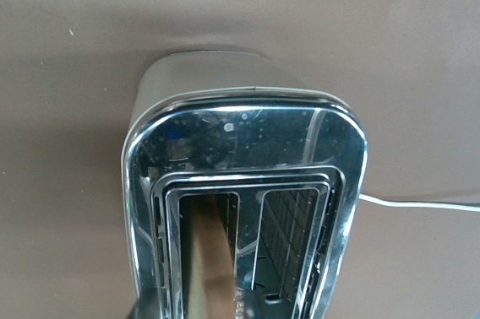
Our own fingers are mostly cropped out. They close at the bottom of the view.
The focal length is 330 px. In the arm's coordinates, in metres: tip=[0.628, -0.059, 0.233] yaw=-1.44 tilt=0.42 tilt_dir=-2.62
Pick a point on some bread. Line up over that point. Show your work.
Bread: at (205, 272)
Spot straight below the gripper: (202, 308)
Error right in the picture ~ 0.002 m
Error up in the picture ~ 0.025 m
Picture right, in the arm's axes = (cos(yaw), sin(yaw)) = (cos(-1.44), sin(-1.44)) = (0.130, -0.991)
Picture up, in the arm's axes = (-sin(yaw), cos(yaw)) = (0.991, 0.130)
Move = error right * picture right + error up * picture up = 0.002 * (0.130, -0.991) + 0.025 * (0.991, 0.130) = (0.025, 0.001) m
Target = tip + move = (0.628, -0.059) + (0.025, 0.001) = (0.653, -0.058) m
Length of the move = sqrt(0.025**2 + 0.001**2) = 0.025 m
Already lined up (within 0.02 m)? 0.025 >= 0.02, so no
